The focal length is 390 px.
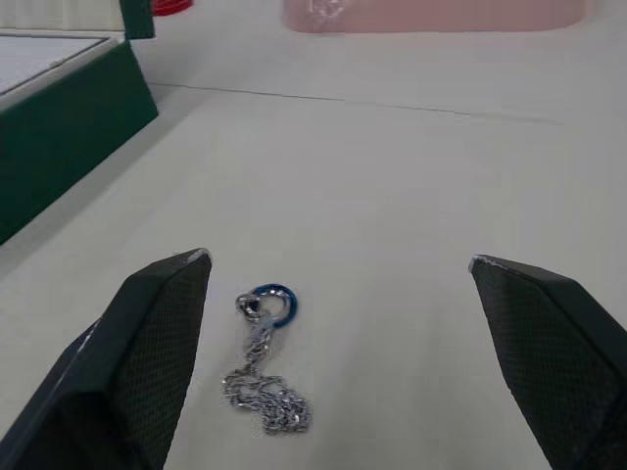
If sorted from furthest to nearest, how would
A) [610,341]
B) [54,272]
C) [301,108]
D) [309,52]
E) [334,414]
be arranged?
[309,52] > [301,108] > [54,272] > [334,414] > [610,341]

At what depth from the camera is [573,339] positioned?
6.4 cm

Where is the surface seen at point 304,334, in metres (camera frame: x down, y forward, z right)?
(0.040, 0.154, -0.003)

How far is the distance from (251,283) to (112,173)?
14.5 centimetres

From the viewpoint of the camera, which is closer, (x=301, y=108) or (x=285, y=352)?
(x=285, y=352)

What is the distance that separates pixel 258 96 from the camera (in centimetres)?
30.4

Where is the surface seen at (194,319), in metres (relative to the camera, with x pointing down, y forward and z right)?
(0.020, 0.088, -0.027)

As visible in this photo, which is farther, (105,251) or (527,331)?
(105,251)

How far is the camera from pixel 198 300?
0.300 feet

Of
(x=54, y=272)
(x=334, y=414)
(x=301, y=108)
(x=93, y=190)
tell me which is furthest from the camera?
(x=301, y=108)

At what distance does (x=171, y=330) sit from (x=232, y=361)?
3.20 inches

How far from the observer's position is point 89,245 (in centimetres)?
20.5

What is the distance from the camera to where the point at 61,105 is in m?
0.23

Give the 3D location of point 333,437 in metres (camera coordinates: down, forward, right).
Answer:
(0.066, 0.125, 0.007)

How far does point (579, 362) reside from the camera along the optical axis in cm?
6.3

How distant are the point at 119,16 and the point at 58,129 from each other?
10.9 centimetres

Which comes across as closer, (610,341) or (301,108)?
(610,341)

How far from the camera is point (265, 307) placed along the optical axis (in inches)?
6.43

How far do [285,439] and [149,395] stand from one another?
3.05 inches

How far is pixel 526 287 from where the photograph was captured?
0.08 metres

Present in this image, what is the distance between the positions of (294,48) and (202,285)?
1.117ft

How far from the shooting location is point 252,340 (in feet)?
0.51
